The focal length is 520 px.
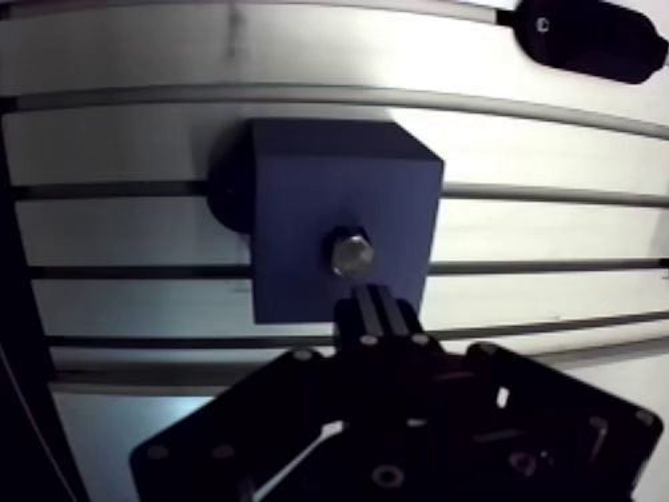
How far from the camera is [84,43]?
0.696 ft

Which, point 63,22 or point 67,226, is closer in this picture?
point 63,22

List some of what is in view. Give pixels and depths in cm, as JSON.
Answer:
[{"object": "dark blue block", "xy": [318, 187], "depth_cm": 19.4}, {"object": "bolt", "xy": [349, 251], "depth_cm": 20.1}]

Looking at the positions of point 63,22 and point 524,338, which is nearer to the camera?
point 63,22

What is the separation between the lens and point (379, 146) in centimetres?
21.0

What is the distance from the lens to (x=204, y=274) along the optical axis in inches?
11.23

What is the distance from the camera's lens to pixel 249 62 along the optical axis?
9.18 inches

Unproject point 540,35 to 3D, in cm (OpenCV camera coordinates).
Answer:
(11.2, -11.4, 24.1)

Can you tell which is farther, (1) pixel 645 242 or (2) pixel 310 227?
(1) pixel 645 242

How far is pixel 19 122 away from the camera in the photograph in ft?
0.729

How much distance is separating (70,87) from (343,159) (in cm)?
14.4

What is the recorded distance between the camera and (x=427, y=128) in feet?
0.870

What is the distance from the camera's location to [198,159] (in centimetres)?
25.1

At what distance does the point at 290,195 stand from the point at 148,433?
215mm

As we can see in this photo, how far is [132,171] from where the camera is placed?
24.6cm

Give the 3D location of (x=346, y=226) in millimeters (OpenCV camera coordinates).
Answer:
(5, -10, 204)

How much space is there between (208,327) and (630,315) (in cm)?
32.7

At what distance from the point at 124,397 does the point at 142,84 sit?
0.630 feet
